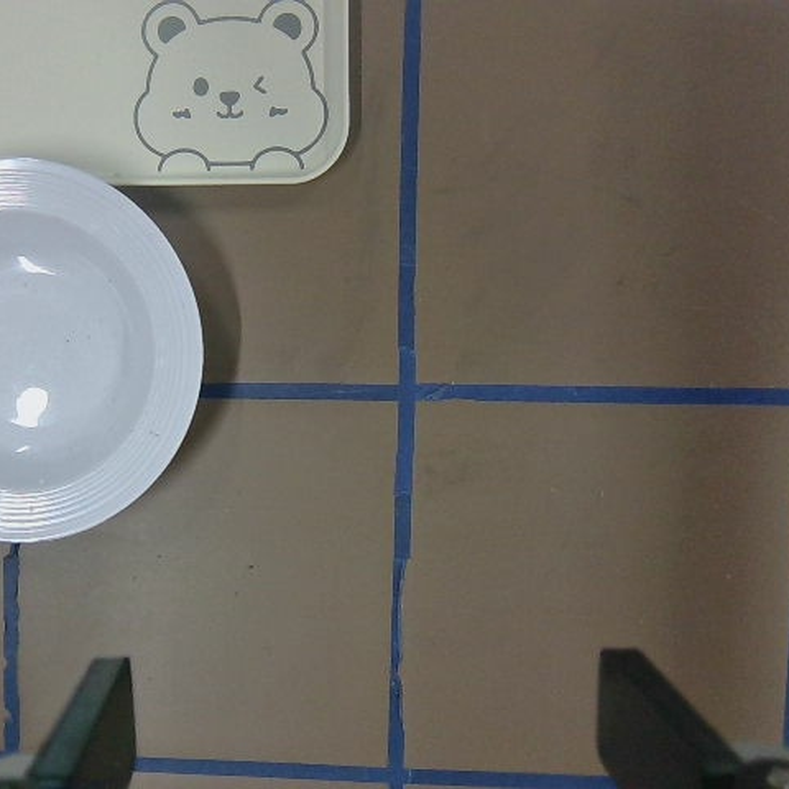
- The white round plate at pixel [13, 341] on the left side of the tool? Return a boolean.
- True
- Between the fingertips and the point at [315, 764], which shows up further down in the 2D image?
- The point at [315, 764].
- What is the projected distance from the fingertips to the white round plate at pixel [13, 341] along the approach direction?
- 31.5 cm.
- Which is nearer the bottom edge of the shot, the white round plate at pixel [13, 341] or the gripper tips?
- The gripper tips.
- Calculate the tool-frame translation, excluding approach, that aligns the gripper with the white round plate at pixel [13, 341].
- 19.1 cm left / 6.2 cm up.
